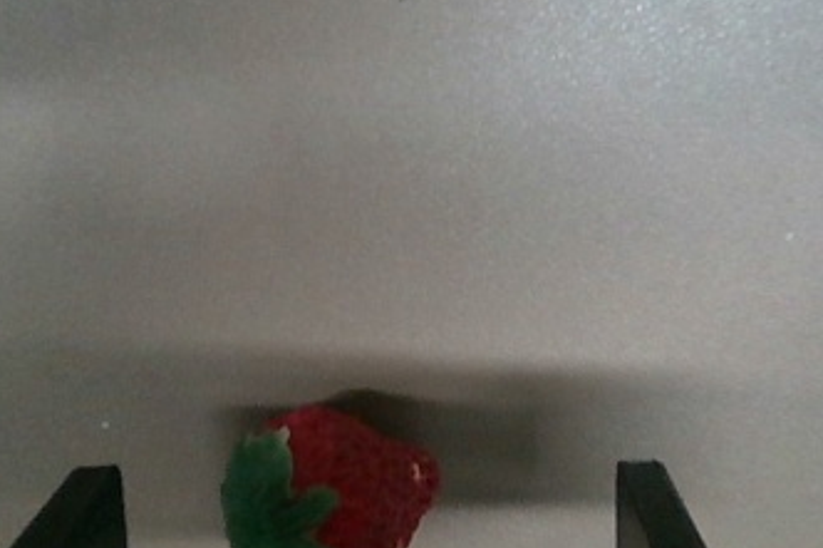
Please say distance from gripper finger tip until the strawberry at <325, 499>. Tell me briefly.

1.1 cm in a straight line.

